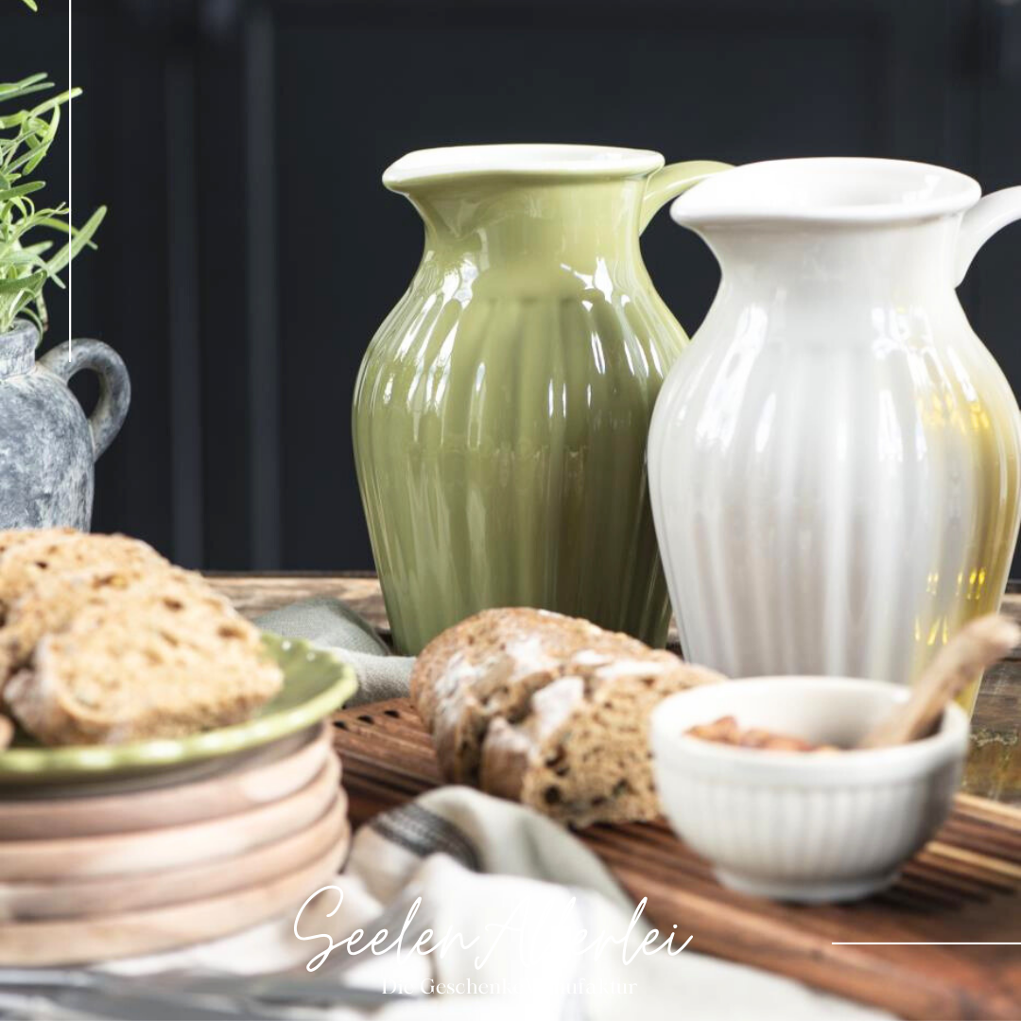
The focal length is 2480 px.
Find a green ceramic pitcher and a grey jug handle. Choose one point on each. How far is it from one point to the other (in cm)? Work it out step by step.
Green ceramic pitcher: pixel (521, 390), depth ≈ 107.4 cm
Grey jug handle: pixel (107, 385), depth ≈ 118.3 cm
Offset in the image plane ≈ 19.7 cm
Depth offset = 118.3 - 107.4 = 10.9 cm
Distance = √(offset in the image plane² + depth offset²) = √(19.7² + 10.9²) = 22.5 cm
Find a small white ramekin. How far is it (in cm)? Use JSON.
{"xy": [803, 790], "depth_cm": 79.4}
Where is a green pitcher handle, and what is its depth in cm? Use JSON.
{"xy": [674, 185], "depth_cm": 111.6}
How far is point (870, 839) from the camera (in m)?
0.802
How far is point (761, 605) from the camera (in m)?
0.972
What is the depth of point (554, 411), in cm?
106.9
